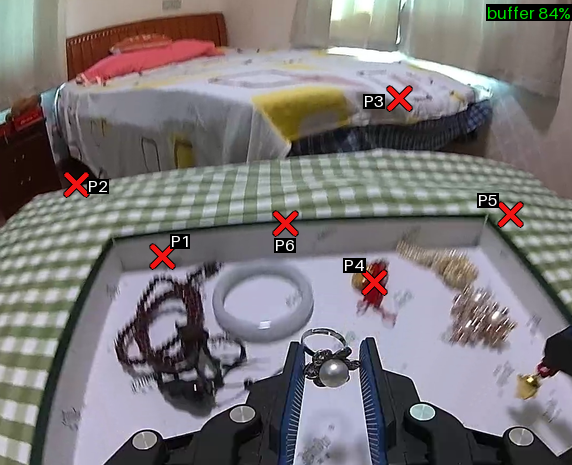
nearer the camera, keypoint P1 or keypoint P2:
keypoint P1
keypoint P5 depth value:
32.2 centimetres
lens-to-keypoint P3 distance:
79.8 centimetres
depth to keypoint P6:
25.0 centimetres
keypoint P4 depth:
22.3 centimetres
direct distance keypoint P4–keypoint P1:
16.6 centimetres
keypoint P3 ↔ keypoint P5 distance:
58.9 centimetres
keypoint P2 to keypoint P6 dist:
195.6 centimetres
